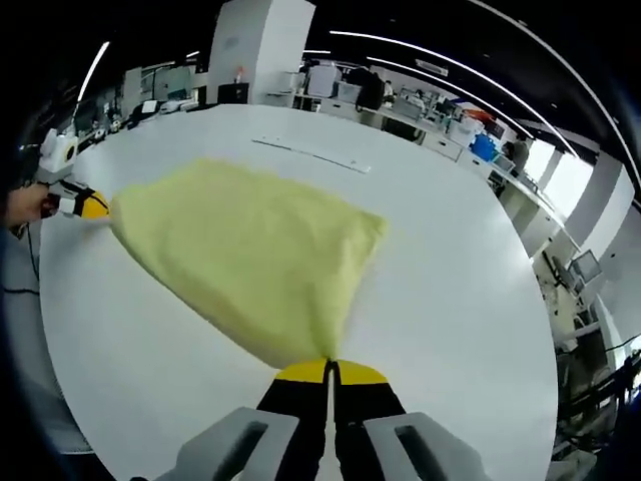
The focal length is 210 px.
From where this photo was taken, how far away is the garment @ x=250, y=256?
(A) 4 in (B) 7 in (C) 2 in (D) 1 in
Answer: B
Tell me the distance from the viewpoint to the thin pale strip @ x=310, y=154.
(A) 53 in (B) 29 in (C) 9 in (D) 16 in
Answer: D
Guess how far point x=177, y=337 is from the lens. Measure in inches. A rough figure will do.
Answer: 5 in.
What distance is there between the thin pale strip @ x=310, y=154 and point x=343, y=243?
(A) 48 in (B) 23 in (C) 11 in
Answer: C
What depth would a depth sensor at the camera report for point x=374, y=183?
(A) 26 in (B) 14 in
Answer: B
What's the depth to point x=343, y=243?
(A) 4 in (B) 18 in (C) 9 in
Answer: C
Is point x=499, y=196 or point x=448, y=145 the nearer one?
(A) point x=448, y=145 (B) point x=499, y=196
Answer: A
